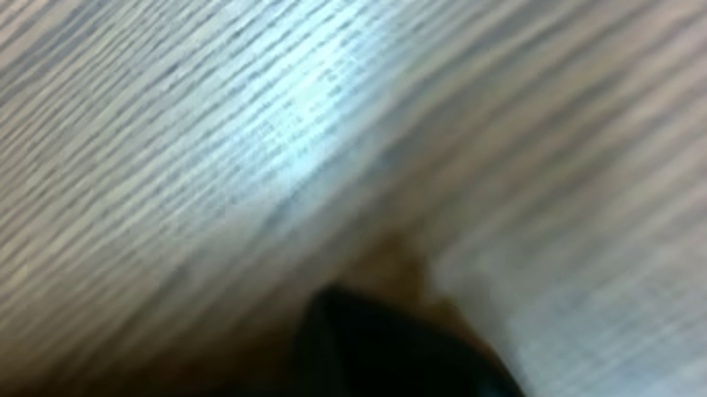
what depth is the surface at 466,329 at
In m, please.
0.225 m or so.

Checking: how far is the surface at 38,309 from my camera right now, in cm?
It's 23.5 cm away.

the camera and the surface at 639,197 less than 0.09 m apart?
No.

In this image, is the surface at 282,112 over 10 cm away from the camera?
Yes.

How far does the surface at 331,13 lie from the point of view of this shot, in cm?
Somewhere near 21.2 cm.

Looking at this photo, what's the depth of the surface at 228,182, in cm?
I'd estimate 22.2 cm.

